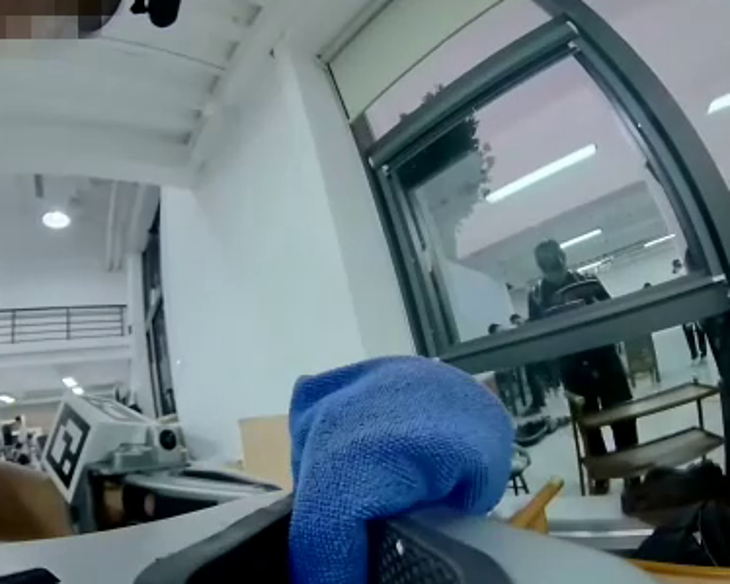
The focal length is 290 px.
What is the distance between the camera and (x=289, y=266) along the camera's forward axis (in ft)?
3.467

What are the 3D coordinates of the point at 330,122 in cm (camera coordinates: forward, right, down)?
(114.8, -12.3, -69.3)

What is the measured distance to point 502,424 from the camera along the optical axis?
9.4cm

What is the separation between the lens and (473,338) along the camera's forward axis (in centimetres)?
92.8

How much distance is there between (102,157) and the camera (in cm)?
136.0

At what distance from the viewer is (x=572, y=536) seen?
626mm

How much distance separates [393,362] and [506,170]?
3.268 ft

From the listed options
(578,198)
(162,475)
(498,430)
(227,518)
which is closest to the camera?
(227,518)

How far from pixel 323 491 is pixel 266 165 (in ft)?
4.474

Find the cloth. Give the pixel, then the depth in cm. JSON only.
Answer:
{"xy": [381, 450], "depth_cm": 7.3}

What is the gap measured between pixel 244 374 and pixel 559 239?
133.8 cm

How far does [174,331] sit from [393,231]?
82.11 inches

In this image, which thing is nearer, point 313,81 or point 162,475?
point 162,475

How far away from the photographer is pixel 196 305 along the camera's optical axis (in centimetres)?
177.6

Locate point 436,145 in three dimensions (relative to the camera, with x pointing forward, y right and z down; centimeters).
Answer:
(104.9, 26.1, -53.3)

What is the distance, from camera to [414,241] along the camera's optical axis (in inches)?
42.19

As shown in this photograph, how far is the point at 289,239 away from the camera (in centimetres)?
106.2

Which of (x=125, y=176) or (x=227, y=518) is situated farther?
(x=125, y=176)
